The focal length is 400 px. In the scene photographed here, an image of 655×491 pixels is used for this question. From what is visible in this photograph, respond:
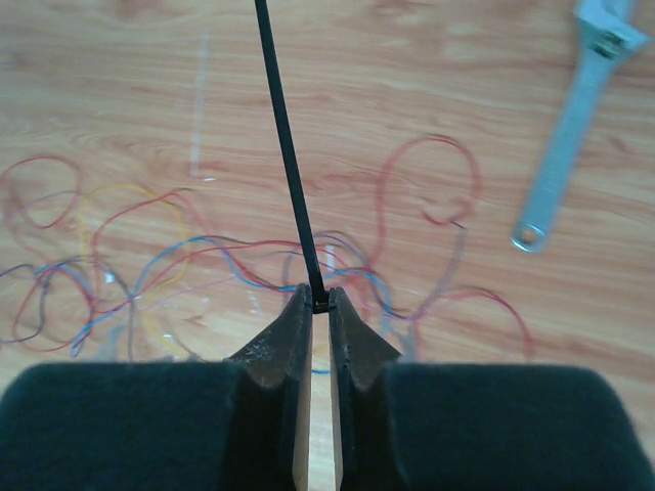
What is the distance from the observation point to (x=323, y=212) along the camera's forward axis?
15.71 inches

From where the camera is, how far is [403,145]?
38.7cm

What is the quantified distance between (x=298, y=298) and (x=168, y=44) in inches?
17.19

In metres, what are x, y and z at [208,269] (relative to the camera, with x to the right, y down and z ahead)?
(-0.123, 0.028, 0.420)

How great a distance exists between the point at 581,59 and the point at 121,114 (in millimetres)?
478

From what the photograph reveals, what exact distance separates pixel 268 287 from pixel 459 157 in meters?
0.225

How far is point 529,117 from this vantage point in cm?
36.5

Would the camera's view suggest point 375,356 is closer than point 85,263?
Yes

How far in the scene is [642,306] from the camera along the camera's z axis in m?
0.336

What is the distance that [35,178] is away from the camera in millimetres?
476

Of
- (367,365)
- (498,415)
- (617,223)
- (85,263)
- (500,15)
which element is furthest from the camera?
(85,263)

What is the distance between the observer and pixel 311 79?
0.412 m

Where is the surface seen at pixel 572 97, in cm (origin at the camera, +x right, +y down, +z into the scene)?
(22.2, -13.0, 35.3)

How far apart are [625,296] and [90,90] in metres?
0.598

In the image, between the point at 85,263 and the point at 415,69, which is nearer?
the point at 415,69

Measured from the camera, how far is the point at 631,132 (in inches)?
13.65

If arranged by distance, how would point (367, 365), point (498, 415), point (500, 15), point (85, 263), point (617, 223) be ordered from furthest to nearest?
point (85, 263), point (500, 15), point (617, 223), point (367, 365), point (498, 415)

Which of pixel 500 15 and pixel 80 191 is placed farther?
pixel 80 191

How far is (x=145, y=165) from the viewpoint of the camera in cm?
44.5

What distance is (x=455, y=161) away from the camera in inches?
14.80

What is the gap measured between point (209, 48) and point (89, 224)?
24.2cm

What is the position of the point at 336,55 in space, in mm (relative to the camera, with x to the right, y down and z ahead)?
(12, -193, 408)

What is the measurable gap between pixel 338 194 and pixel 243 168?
10.7cm
